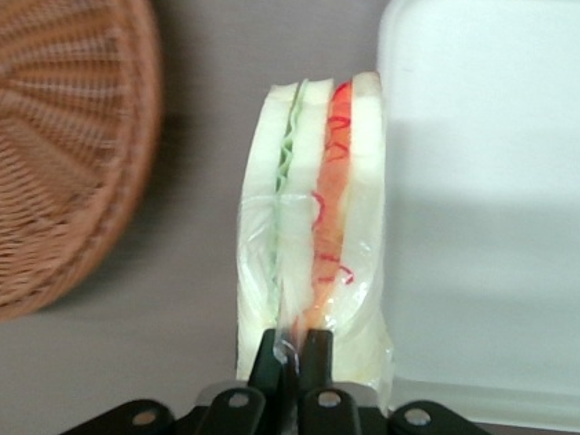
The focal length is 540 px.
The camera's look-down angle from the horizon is 73°.
